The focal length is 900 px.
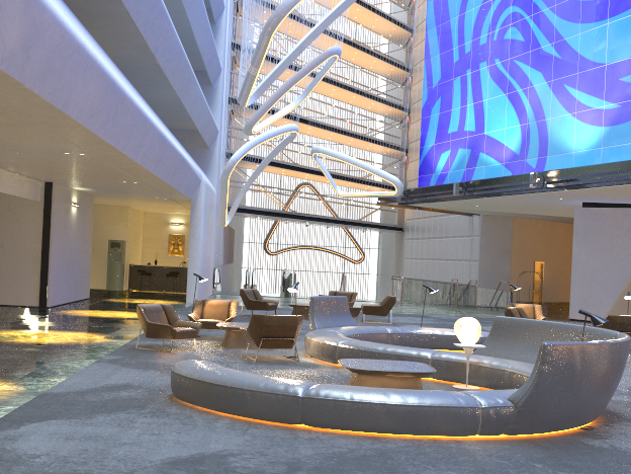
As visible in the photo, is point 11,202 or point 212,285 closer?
point 11,202

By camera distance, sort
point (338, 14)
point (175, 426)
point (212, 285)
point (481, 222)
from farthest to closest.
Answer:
1. point (481, 222)
2. point (212, 285)
3. point (338, 14)
4. point (175, 426)

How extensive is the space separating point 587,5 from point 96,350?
21.1m

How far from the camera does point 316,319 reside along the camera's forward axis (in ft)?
54.7

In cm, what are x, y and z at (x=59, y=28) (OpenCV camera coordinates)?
(-287, -233, 996)

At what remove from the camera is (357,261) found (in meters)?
59.2

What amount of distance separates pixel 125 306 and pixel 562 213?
1886cm

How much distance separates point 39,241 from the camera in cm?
2421

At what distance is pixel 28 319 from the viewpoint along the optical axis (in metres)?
20.1

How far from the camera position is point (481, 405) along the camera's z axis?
8.83 m

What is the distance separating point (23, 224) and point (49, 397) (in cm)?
1532

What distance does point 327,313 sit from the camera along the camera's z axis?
17.2 metres

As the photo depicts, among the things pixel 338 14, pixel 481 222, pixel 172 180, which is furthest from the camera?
pixel 481 222

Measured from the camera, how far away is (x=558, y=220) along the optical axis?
1831 inches

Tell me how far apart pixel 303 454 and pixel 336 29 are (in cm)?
4501

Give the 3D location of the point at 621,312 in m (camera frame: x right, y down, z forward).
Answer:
(10.43, 2.58, 31.07)

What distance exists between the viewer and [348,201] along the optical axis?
172ft

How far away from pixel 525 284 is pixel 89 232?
24.6 meters

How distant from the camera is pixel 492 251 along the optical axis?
146ft

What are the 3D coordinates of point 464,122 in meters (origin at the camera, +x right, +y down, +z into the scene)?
(5.95, -4.58, 36.26)

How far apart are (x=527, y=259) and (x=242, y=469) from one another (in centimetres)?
4039

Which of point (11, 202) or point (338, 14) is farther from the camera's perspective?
point (338, 14)
